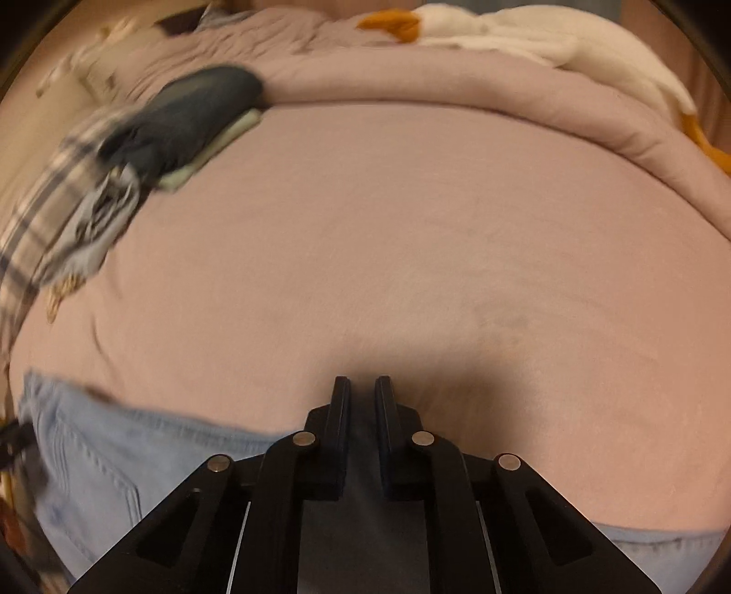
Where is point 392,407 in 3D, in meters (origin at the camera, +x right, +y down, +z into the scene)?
(0.009, 0.033, 0.094)

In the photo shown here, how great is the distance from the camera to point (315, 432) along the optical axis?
0.083 metres

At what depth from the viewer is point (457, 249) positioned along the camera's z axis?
0.153 m

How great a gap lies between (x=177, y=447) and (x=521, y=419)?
0.158 meters

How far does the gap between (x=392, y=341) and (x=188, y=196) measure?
0.274 m

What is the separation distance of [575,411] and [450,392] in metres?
0.064

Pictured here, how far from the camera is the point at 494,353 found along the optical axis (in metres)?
0.120

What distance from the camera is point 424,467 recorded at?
7.0cm

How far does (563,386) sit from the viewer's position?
0.105m

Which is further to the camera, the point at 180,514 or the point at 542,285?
the point at 542,285

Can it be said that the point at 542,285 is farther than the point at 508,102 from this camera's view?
No

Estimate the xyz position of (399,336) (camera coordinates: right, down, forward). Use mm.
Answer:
(16, 11, 132)

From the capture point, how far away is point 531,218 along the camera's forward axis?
0.523 feet

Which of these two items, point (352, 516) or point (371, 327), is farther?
point (371, 327)

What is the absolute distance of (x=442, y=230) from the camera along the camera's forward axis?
0.162 meters

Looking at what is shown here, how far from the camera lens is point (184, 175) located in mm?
265

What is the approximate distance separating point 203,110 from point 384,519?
41.9 centimetres
